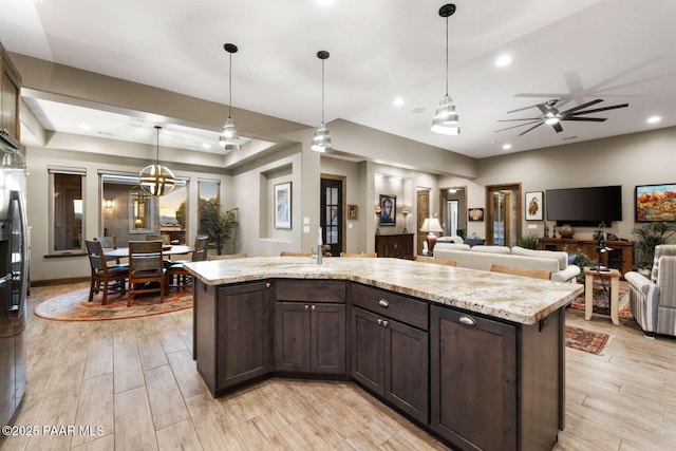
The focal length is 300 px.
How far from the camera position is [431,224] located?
25.6ft

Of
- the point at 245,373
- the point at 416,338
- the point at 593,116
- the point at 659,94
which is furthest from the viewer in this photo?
the point at 593,116

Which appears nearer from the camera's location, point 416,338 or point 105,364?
point 416,338

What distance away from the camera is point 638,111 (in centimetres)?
530

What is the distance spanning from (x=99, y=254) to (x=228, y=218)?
3574 millimetres

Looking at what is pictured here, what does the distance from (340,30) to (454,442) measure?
3186 mm

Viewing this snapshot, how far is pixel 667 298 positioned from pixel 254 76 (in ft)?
16.9

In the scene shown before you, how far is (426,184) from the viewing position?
974 cm

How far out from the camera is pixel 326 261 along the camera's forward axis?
3.02 meters

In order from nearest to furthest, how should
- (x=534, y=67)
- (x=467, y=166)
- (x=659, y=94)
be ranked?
1. (x=534, y=67)
2. (x=659, y=94)
3. (x=467, y=166)

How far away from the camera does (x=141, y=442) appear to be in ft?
5.75

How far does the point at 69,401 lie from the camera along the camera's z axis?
215 cm

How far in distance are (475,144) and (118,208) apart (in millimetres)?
8792

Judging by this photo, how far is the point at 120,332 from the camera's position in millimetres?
3482

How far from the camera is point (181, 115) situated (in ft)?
12.8

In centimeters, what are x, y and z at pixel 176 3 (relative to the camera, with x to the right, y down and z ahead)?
(-127, -175, 233)

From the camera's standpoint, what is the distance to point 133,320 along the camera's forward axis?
3.87 meters

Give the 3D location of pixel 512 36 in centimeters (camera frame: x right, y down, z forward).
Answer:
(160, -173, 271)

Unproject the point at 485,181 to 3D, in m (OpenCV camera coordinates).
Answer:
(4.53, -1.36, 9.09)

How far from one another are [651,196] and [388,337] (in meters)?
7.96

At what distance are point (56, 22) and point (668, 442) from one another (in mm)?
5368

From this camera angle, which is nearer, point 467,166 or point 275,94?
point 275,94

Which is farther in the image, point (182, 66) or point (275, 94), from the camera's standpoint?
point (275, 94)
